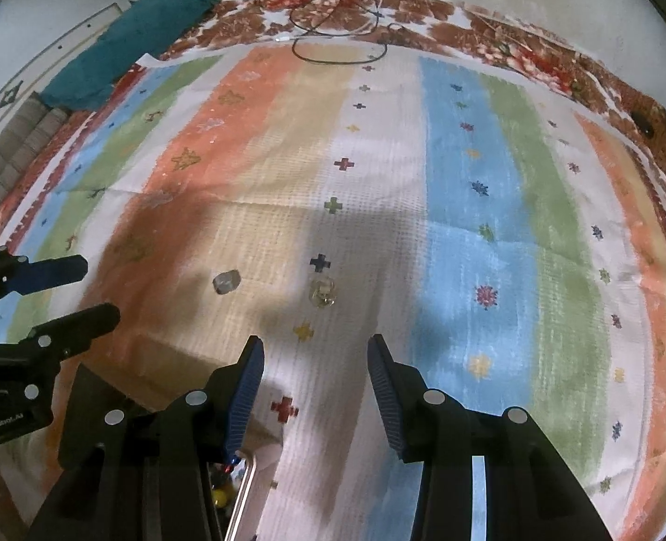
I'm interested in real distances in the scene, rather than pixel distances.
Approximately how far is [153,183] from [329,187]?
20.7cm

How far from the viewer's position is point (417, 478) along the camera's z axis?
15.1cm

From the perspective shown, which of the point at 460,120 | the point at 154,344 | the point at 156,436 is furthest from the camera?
the point at 460,120

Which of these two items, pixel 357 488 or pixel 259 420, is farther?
pixel 259 420

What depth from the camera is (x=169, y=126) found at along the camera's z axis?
327 mm

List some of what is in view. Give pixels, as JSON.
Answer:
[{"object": "clear glassy ring", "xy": [322, 293]}]

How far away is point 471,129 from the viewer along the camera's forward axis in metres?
0.303

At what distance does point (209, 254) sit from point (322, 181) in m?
0.125

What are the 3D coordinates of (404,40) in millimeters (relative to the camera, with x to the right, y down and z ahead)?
(153, -473, 438)

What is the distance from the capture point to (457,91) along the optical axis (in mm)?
346

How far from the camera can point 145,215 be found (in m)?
0.255

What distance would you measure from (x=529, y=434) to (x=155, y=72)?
79.8cm

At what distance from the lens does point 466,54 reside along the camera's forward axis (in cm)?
41.8

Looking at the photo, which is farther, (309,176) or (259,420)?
(309,176)

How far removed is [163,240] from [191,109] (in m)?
0.239

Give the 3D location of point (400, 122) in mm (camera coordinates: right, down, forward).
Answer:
(82, -176, 304)

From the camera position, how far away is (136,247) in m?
0.237

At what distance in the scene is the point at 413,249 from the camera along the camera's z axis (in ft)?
0.747
